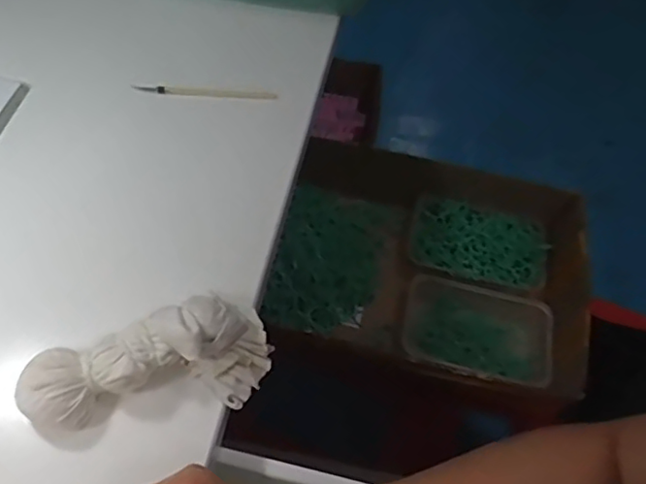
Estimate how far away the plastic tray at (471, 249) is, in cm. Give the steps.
Edge pixels: (410, 228), (546, 257)
True size ≈ 17.4 cm
Apparent size = √((546 − 410)² + (257 − 228)²) = 139 px
Focal length ≈ 610 px
Depth = focal length × true size / apparent size = 610 × 17.4 / 139 = 76.4 cm
